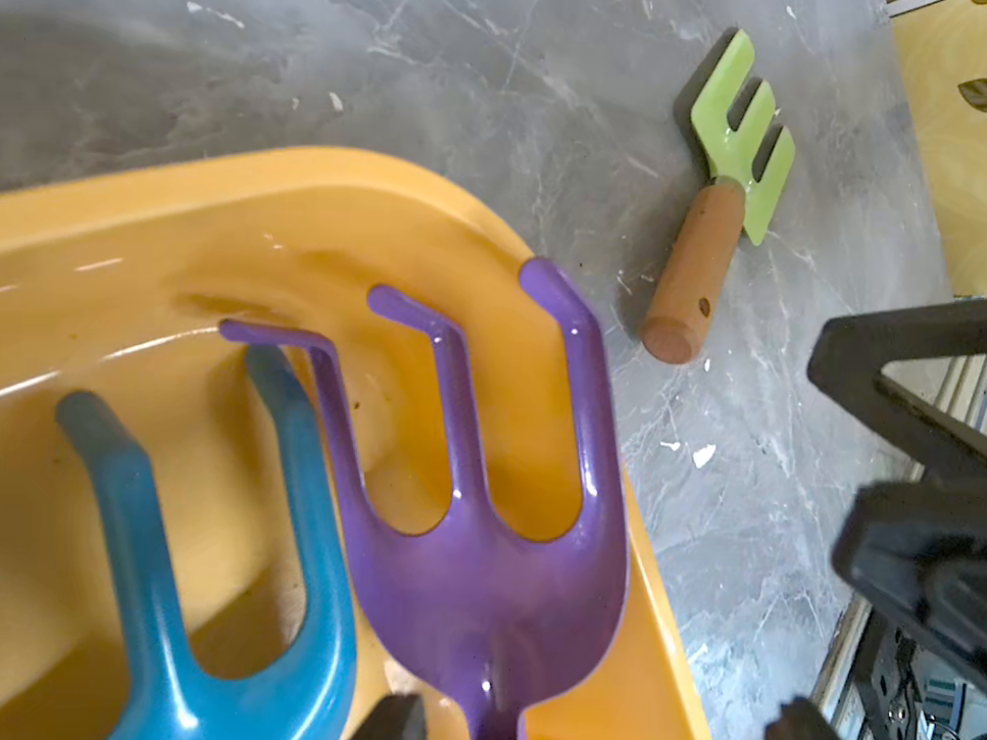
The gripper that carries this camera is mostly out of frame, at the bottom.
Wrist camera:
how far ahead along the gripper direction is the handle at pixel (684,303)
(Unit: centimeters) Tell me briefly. Approx. 16.0 centimeters.
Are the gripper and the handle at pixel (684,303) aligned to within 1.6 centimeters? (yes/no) No.
